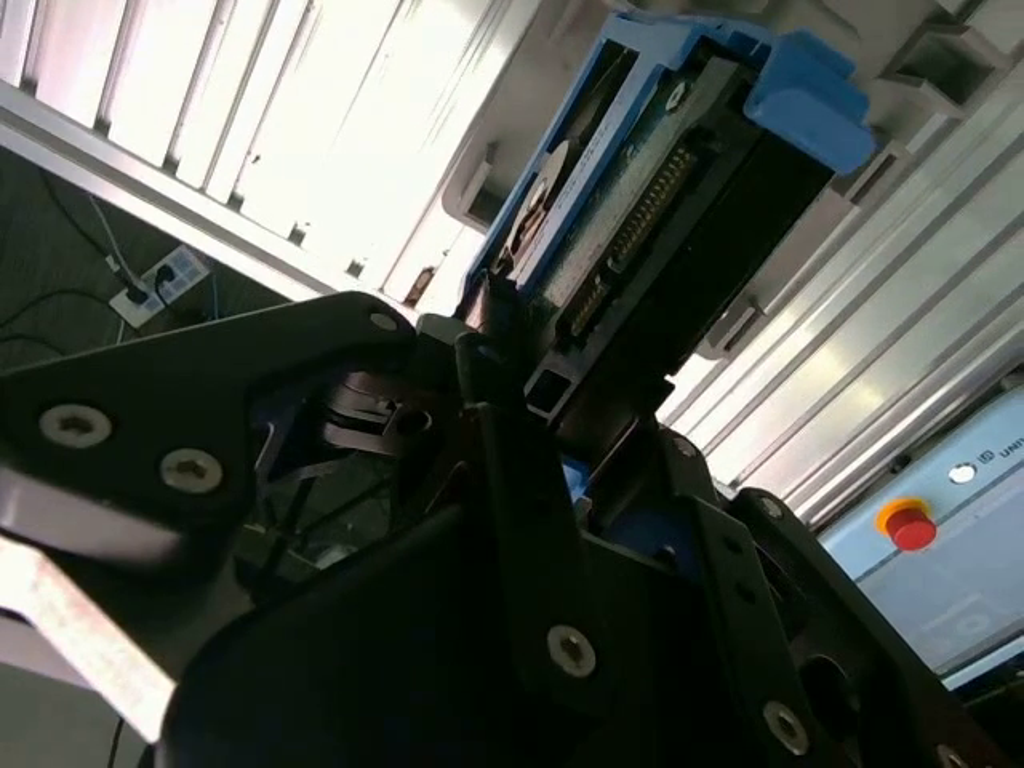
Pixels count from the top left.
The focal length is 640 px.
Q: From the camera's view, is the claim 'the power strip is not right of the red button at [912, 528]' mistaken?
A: No.
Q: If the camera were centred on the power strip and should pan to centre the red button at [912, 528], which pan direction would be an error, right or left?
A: Left.
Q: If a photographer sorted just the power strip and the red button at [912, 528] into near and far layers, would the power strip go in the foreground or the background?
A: The background.
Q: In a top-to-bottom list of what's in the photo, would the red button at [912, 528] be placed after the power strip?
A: Yes.
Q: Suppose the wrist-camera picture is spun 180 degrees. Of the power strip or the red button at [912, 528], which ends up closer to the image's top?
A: The red button.
